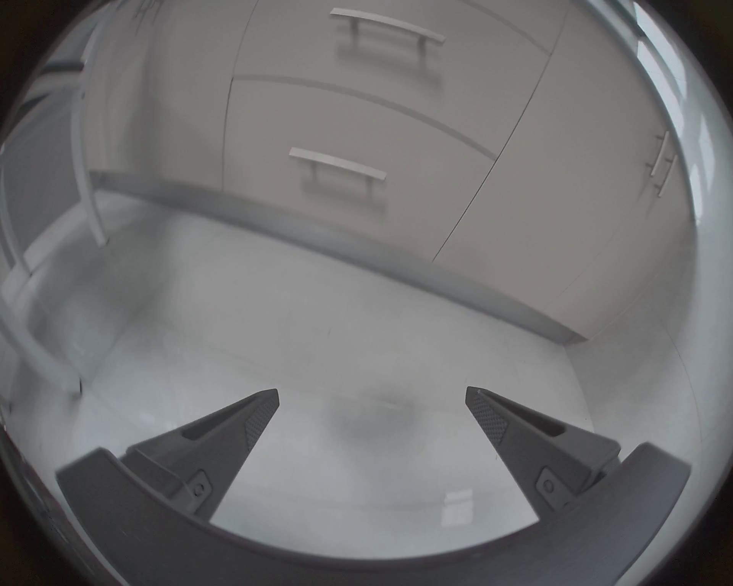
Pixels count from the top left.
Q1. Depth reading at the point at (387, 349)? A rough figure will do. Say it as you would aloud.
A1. Thirty-four centimetres

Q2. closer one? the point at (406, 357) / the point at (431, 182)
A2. The point at (431, 182)

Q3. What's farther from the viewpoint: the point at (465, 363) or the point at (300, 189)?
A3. The point at (465, 363)

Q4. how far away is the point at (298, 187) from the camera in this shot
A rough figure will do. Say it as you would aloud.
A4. Thirty-one centimetres

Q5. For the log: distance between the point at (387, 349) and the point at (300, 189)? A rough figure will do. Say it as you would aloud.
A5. Thirty-three centimetres

